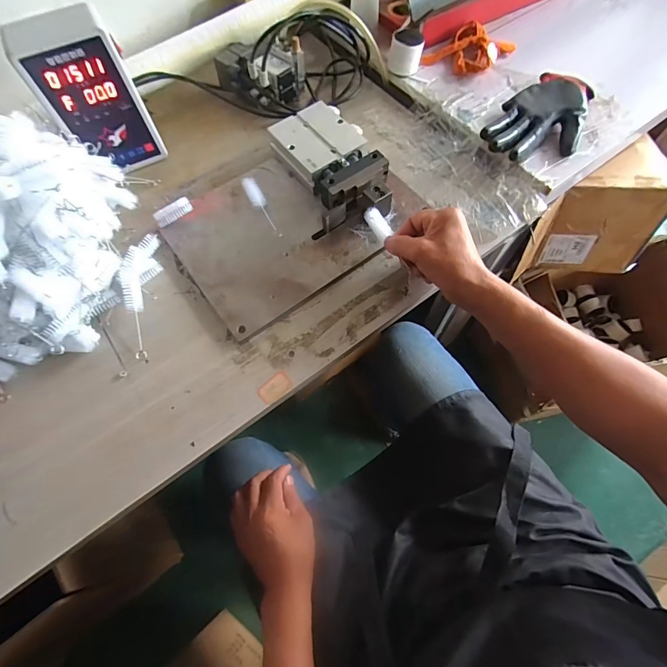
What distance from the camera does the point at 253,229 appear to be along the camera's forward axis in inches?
19.86

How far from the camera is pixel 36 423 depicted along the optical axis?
0.42m

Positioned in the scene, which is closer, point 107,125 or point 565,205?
point 107,125

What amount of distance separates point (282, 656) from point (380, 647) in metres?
0.10

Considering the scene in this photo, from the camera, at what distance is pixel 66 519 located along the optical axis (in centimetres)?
37.9

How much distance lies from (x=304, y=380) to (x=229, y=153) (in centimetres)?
39.9

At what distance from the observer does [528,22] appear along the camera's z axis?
807mm

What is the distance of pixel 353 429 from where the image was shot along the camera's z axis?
41.20 inches

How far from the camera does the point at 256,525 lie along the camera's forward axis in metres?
0.44

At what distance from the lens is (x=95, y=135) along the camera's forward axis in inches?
20.22

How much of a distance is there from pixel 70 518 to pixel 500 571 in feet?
1.48

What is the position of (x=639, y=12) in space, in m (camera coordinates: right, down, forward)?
(0.593, -0.623, 0.726)

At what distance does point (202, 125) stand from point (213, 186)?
135 millimetres

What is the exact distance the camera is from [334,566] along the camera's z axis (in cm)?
46.9

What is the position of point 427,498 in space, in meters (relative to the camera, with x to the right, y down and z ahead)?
(0.132, 0.230, 0.522)

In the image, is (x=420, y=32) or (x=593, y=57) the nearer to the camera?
(x=420, y=32)

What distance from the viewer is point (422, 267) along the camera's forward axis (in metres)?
0.41

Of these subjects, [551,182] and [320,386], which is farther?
[320,386]

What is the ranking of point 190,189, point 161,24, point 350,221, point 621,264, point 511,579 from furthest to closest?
point 621,264 > point 161,24 > point 190,189 > point 350,221 > point 511,579

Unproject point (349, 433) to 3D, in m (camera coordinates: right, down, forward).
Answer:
(0.045, 0.278, 1.047)

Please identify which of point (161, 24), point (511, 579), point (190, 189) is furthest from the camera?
point (161, 24)

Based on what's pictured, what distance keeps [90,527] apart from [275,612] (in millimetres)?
210

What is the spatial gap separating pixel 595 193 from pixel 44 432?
92.9cm
